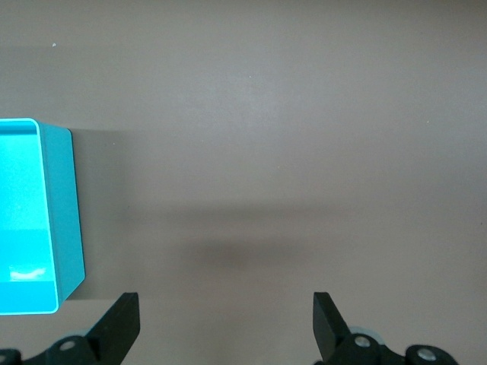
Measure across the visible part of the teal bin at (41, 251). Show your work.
Physical size ≈ 31.6 cm
Edges: (42, 123), (42, 312)
Size in pixels = 312 − 123 = 189 px
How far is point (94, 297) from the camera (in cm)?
59.7
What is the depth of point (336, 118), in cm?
54.6
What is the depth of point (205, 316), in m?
0.604
